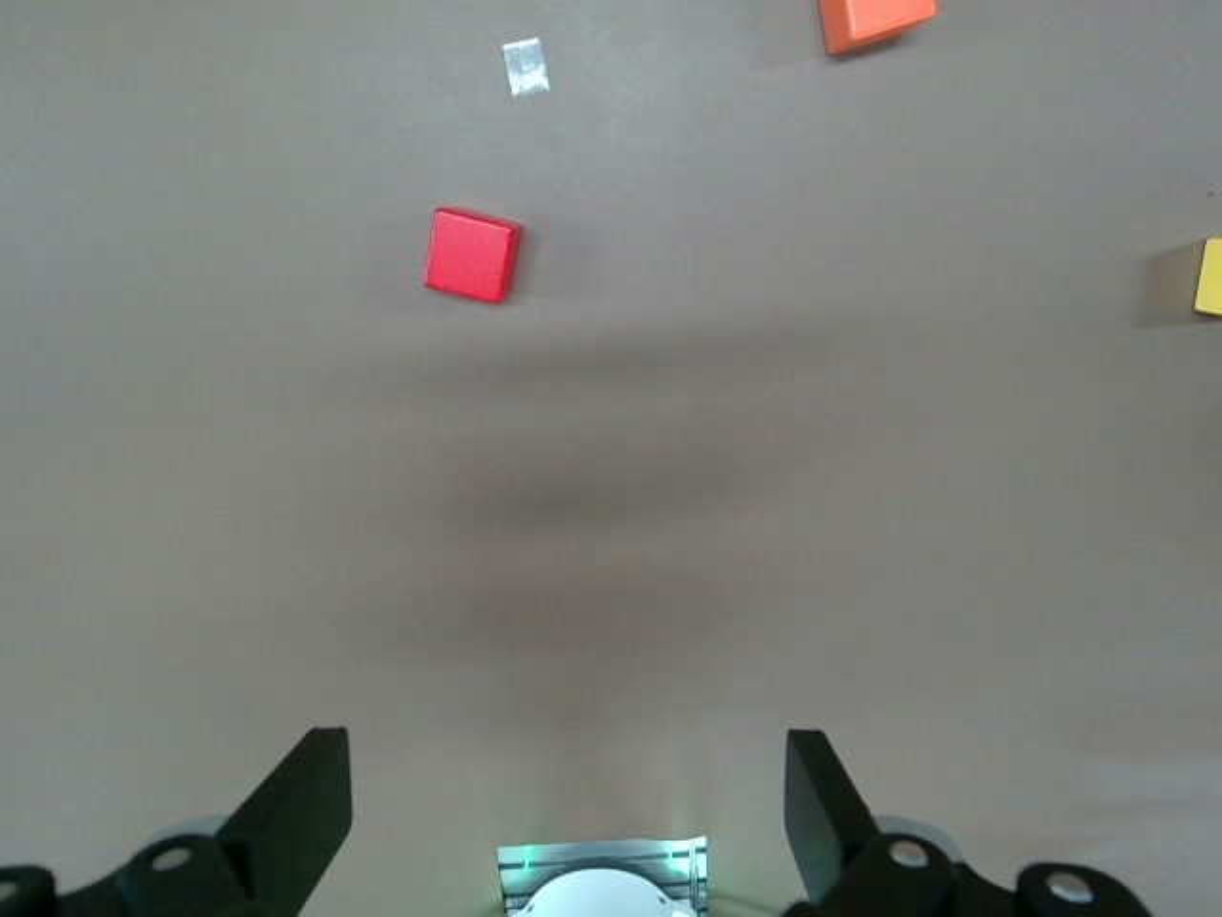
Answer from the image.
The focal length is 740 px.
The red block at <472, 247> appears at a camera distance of 45.4 centimeters.
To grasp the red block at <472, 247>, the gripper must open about 5.3 centimeters.
